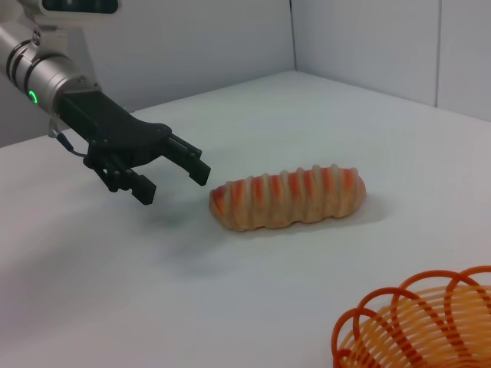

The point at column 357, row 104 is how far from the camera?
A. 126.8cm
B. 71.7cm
B. 71.7cm
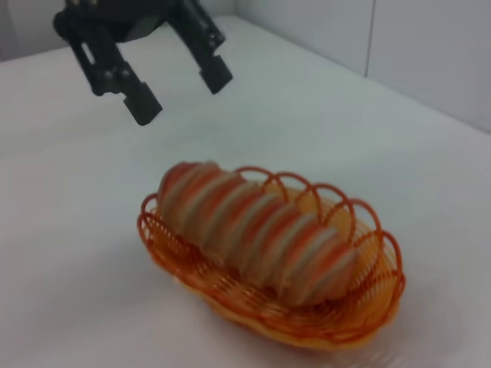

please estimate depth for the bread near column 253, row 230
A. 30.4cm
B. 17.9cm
A. 30.4cm
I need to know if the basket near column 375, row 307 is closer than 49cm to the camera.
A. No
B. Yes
B. Yes
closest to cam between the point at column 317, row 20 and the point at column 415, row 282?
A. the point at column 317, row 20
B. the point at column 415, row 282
B. the point at column 415, row 282
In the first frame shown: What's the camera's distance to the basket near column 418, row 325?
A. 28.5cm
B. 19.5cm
A. 28.5cm
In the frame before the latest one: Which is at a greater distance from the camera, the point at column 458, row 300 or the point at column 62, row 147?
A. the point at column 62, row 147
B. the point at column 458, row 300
A. the point at column 62, row 147
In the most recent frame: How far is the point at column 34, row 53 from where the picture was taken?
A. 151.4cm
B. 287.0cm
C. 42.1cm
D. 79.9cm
D. 79.9cm
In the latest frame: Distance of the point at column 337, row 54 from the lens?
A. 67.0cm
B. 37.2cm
A. 67.0cm
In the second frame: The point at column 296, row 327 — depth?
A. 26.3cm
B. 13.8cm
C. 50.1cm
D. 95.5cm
A. 26.3cm
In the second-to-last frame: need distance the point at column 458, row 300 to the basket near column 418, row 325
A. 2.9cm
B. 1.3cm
A. 2.9cm
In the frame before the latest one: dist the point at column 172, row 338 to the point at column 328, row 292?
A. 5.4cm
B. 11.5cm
B. 11.5cm
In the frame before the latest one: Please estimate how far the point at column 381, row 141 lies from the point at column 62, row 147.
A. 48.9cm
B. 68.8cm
A. 48.9cm
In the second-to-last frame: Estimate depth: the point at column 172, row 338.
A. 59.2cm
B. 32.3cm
B. 32.3cm
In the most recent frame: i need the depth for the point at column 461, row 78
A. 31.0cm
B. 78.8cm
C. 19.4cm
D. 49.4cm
D. 49.4cm
